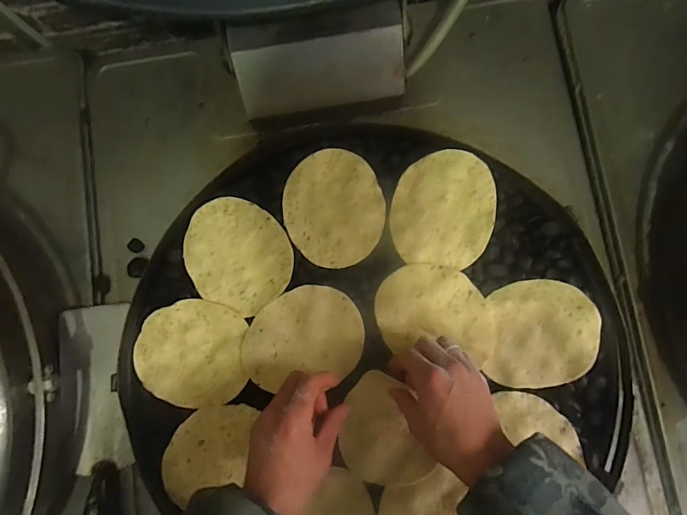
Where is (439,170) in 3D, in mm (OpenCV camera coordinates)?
(113, -102, 488)

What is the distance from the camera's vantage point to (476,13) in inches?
22.05

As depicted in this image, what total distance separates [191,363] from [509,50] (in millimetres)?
571

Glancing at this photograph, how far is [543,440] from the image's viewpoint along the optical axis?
0.339 metres

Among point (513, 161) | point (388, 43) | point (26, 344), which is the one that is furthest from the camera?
point (513, 161)

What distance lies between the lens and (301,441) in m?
0.370

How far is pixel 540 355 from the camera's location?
0.465 metres

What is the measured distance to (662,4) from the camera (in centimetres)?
56.4

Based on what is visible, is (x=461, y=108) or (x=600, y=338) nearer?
(x=600, y=338)

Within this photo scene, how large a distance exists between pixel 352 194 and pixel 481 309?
0.657ft

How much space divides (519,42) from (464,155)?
0.698 ft

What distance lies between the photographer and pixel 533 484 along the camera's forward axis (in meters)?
0.319

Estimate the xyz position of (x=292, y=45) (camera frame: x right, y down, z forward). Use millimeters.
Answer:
(-59, -249, 488)

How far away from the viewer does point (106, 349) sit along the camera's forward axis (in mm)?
525

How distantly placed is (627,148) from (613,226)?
0.106m

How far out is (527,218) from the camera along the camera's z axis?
483 millimetres

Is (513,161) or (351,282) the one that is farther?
(513,161)

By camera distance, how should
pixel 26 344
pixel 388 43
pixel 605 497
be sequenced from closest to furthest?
1. pixel 605 497
2. pixel 26 344
3. pixel 388 43

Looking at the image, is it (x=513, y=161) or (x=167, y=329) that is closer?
(x=167, y=329)

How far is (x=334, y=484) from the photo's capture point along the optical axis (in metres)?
0.463

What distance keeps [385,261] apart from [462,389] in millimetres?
172

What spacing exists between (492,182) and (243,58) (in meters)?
0.320

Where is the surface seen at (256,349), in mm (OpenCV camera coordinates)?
(-99, 104, 472)
